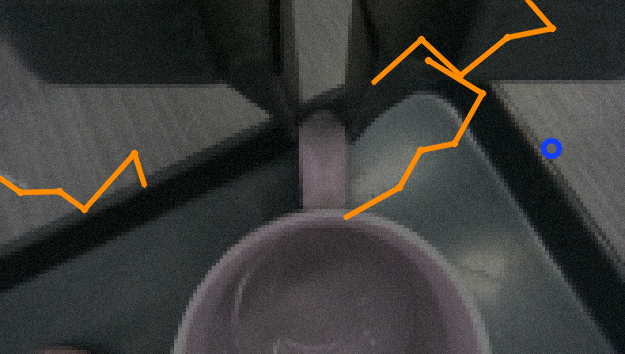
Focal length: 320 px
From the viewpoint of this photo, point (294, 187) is 7 inches away.
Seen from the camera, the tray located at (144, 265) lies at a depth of 7 inches.
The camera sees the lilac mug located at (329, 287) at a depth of 7 inches.
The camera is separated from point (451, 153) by 8 inches.
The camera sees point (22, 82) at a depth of 8 inches.
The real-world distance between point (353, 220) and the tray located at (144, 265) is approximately 5 inches.
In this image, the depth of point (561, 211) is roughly 7 inches.
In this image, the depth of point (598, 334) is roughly 7 inches.
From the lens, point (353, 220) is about 4 inches away.
